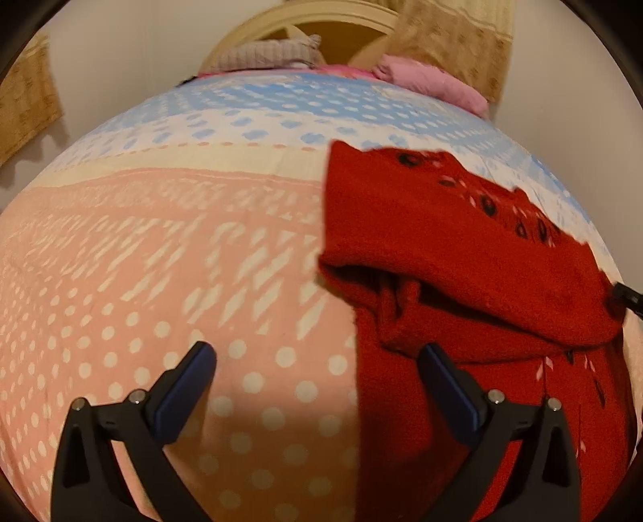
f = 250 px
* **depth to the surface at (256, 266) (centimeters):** 14
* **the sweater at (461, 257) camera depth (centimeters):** 12
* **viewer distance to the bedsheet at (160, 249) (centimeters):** 14
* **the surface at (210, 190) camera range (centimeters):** 18
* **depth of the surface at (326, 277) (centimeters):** 13
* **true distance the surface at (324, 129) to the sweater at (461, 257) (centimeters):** 26
